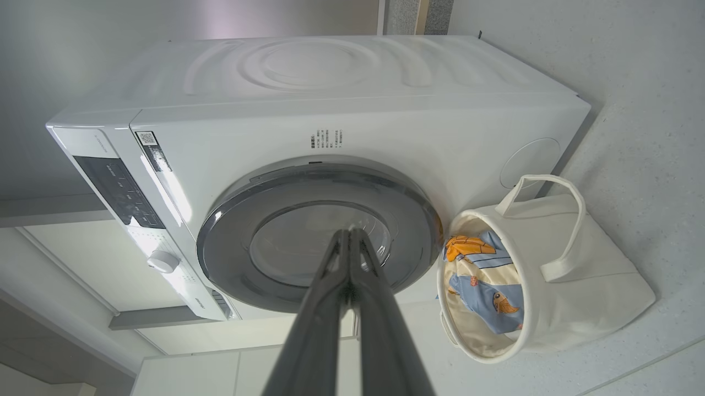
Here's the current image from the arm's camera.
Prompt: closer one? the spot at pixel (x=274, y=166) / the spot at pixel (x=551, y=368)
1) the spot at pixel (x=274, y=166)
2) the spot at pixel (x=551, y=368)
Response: 1) the spot at pixel (x=274, y=166)

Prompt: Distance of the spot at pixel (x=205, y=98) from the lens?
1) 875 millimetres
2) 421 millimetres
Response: 2) 421 millimetres

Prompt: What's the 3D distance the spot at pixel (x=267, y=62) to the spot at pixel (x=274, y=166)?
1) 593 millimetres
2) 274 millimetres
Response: 2) 274 millimetres

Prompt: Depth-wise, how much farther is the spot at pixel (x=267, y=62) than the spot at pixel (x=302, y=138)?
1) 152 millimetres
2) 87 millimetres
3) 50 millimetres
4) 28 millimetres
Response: 1) 152 millimetres

